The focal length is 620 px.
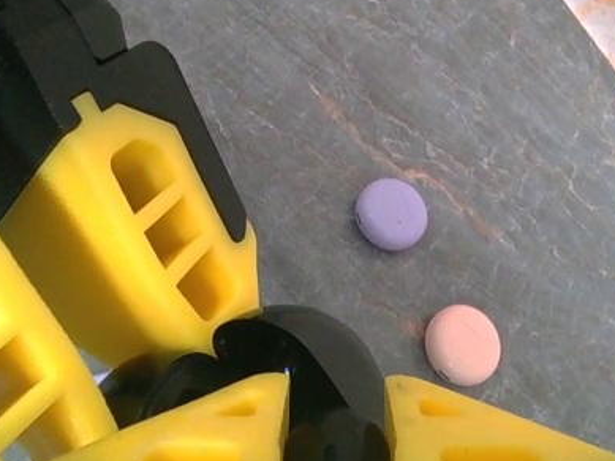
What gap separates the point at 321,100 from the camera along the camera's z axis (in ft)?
1.454

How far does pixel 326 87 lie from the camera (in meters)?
0.449

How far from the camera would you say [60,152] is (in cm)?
9.2

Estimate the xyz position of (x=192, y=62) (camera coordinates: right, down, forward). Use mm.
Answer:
(-79, -116, 420)

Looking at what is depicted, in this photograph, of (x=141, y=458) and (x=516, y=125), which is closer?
(x=141, y=458)

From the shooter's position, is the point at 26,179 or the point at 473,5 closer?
the point at 26,179

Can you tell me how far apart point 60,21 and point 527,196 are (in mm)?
431

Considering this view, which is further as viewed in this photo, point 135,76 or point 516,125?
point 516,125

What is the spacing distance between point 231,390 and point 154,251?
33 mm

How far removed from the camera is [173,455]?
0.075 metres

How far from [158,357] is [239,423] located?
0.031 meters

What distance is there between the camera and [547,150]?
0.498 metres

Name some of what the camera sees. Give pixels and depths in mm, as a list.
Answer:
- lavender case [392, 213]: 401 mm
- pink case [464, 344]: 383 mm

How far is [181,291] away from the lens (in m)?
0.111

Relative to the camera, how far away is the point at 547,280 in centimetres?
44.6

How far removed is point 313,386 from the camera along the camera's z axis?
0.335 ft

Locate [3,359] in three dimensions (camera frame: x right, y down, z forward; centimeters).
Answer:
(-3.9, 1.6, 8.2)

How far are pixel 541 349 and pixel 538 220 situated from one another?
10.0 centimetres
